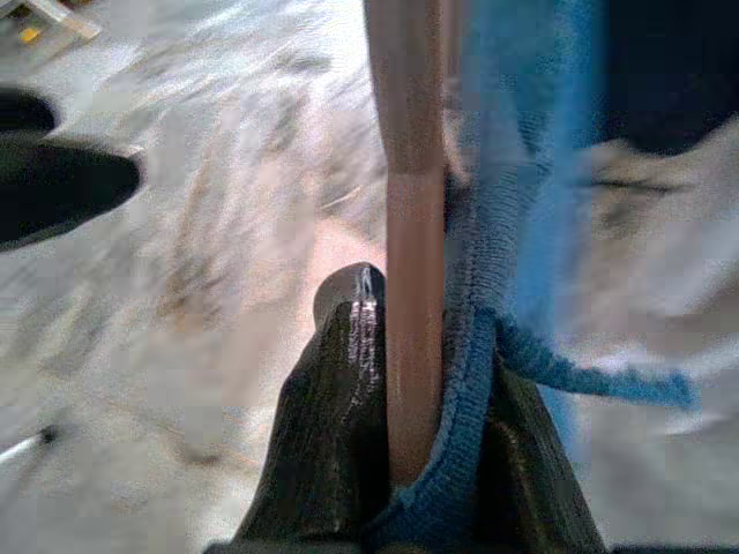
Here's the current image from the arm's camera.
camera to point (x=278, y=297) distance pls
Give it in cm. Answer in a sentence.
Along the camera's viewing axis, point (x=278, y=297) is 89.8 centimetres out.
dist point (x=117, y=425) to point (x=229, y=307)? Give it in cm. Answer in a sentence.
The segment joining point (x=117, y=425) and point (x=229, y=307) has a length of 28.1 centimetres.
What distance separates point (x=292, y=298) from the camera? Give it in cm. Answer in a sentence.
The distance between the lens and point (x=292, y=298) is 89.1 centimetres.
How far does point (x=292, y=298) sit from point (x=131, y=185)? Give it in cm. Answer in a sentence.
The estimated distance from point (x=292, y=298) to point (x=131, y=185) is 75.7 centimetres.
Let me know the depth of point (x=506, y=321). Give it in cm. Answer in a sentence.
The camera is separated from point (x=506, y=321) by 6.3 centimetres.
